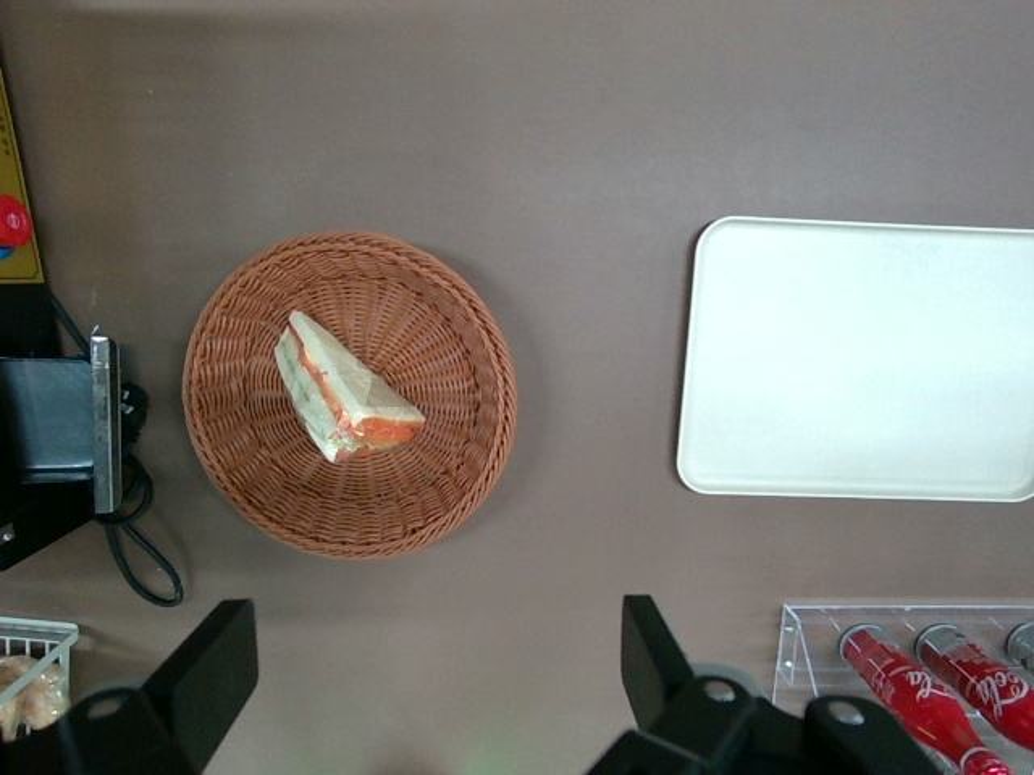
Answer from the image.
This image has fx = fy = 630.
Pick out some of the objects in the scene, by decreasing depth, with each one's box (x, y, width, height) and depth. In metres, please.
clear plastic bin: [772, 605, 262, 170], 0.669 m
white plastic basket: [0, 617, 79, 87], 0.630 m
white rectangular tray: [677, 216, 357, 285], 0.600 m
red soda bottle: [916, 625, 118, 126], 0.578 m
round wicker basket: [183, 232, 334, 327], 0.570 m
red soda bottle: [840, 625, 170, 150], 0.557 m
wrapped sandwich: [275, 312, 150, 150], 0.481 m

